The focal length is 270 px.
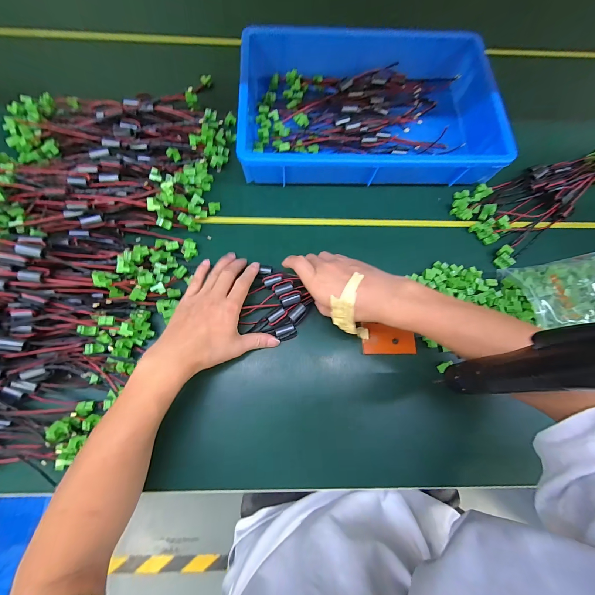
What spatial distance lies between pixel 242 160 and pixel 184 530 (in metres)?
1.239

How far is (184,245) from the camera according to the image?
0.426 m

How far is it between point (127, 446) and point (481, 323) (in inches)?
15.10

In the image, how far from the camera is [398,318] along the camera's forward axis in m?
0.304

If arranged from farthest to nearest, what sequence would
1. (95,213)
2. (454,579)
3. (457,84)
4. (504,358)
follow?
(457,84)
(95,213)
(504,358)
(454,579)

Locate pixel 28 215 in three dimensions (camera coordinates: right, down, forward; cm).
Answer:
(-41.6, -12.7, 42.0)

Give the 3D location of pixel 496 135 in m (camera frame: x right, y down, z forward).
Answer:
(0.337, -0.273, 0.458)

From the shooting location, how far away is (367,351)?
1.308 ft

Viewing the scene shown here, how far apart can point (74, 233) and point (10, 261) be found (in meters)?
0.092

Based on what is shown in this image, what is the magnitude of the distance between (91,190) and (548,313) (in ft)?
2.244

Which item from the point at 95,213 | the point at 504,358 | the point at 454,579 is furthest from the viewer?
the point at 95,213

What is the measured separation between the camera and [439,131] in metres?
0.513

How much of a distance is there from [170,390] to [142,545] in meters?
1.075

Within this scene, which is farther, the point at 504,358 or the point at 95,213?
the point at 95,213

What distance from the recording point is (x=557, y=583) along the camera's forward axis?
0.182m

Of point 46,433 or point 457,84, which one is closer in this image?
point 46,433

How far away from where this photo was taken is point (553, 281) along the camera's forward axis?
0.402 meters

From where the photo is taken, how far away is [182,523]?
987 mm

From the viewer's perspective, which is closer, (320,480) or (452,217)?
(320,480)

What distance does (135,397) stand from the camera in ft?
0.955

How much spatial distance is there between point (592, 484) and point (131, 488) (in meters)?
0.430

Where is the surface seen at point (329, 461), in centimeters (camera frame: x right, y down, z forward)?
(5.1, 25.7, 42.6)

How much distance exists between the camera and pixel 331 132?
1.585 ft
